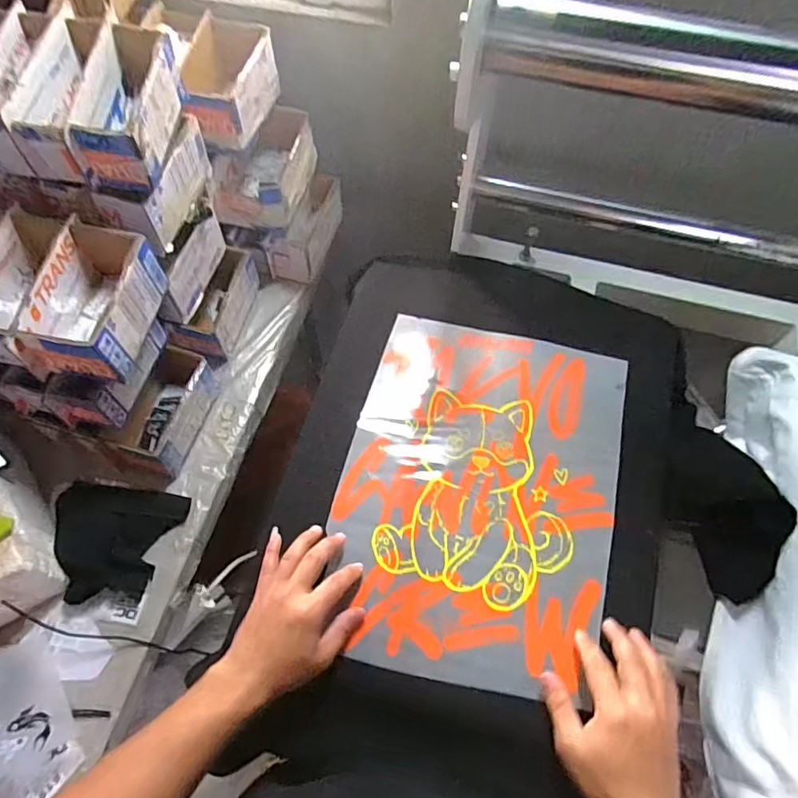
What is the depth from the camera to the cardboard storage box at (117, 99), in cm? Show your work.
Edge pixels: (153, 30), (101, 191)
Actual span across the view ≈ 18.8 cm
Span in the image = √((153 - 101)² + (191 - 30)²) = 169 px
Focal length ≈ 500 px
Depth = focal length · actual span / span in the image = 500 · 18.8 / 169 = 55.6 cm
